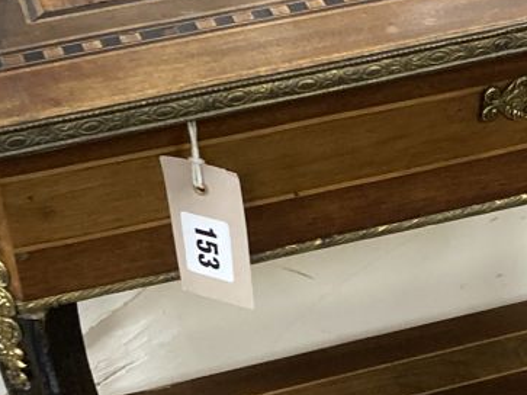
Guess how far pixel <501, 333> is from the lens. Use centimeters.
~169.4 centimeters
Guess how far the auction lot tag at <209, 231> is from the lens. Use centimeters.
~122.6 centimeters
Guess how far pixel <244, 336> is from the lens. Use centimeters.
~178.6 centimeters
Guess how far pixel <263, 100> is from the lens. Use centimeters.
~118.0 centimeters
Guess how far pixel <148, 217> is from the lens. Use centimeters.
~121.9 centimeters
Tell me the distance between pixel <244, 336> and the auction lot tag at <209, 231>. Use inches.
~22.2 inches
